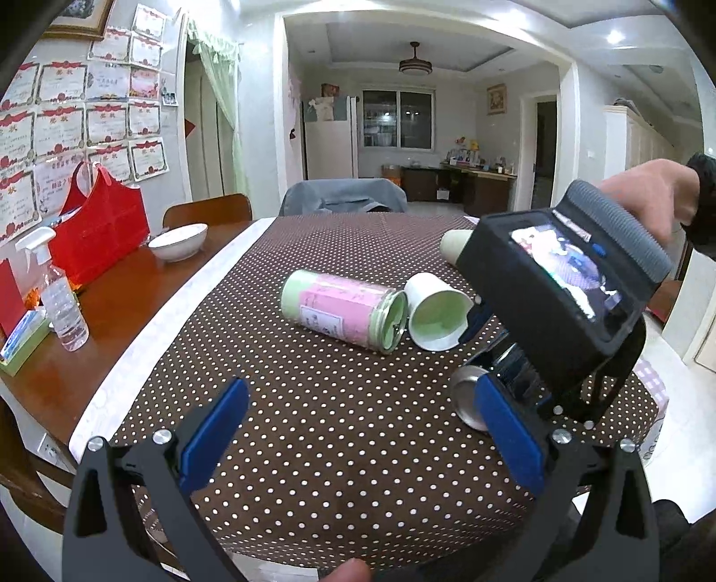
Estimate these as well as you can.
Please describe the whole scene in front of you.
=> You are facing a table covered with a dark polka-dot cloth, with a pink and green jar and a white cup lying on it and your blue-padded fingers in the foreground. To the left are a white bowl, a red bag and a clear spray bottle on a wooden surface, below a wall covered in certificates. A hand holds a dark device on the right, and a kitchen area is visible through a wide opening in the background.
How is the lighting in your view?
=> Bright and clear indoors
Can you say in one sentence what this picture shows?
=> A table with a brown polka-dot cloth holds a pink and green jar on its side, a tipped white cup and other items, while a person's hand holds a dark device with a lit screen over it.
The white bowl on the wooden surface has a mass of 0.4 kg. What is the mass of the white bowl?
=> The white bowl has a mass of 0.4 kg.
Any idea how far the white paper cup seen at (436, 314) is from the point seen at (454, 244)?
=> 20.9cm.
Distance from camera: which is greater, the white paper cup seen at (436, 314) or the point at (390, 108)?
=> The point at (390, 108).
